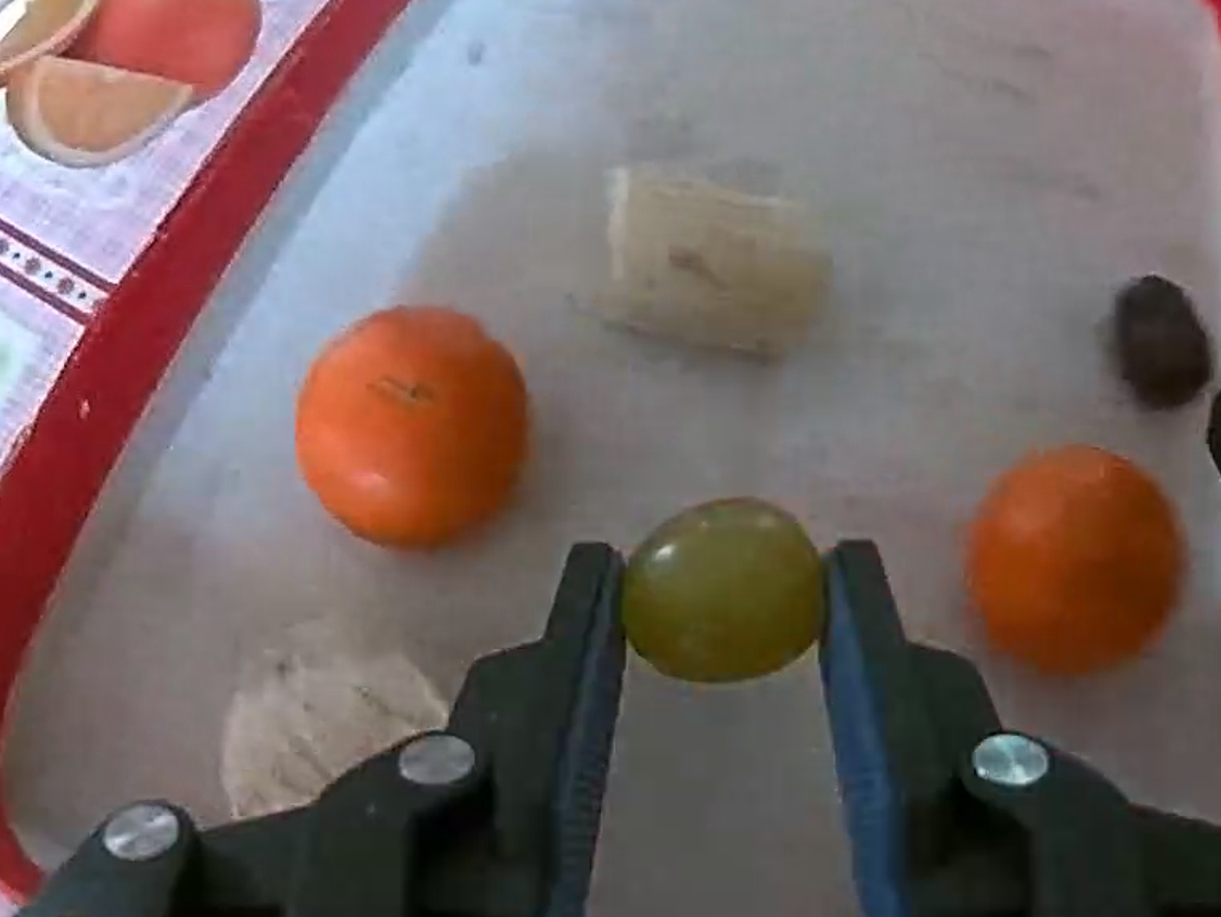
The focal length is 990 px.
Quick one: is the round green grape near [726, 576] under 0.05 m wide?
yes
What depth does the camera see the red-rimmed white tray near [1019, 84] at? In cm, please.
22.9
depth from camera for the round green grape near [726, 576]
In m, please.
0.111
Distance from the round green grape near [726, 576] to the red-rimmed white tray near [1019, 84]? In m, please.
0.164
